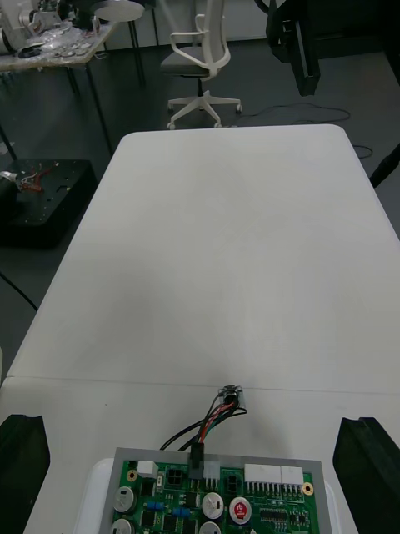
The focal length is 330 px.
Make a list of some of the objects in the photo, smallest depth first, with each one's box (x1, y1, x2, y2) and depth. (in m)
1. green circuit board: [113, 461, 320, 534], 0.281 m
2. black equipment box: [0, 159, 98, 248], 1.791 m
3. white office chair: [161, 0, 242, 129], 2.342 m

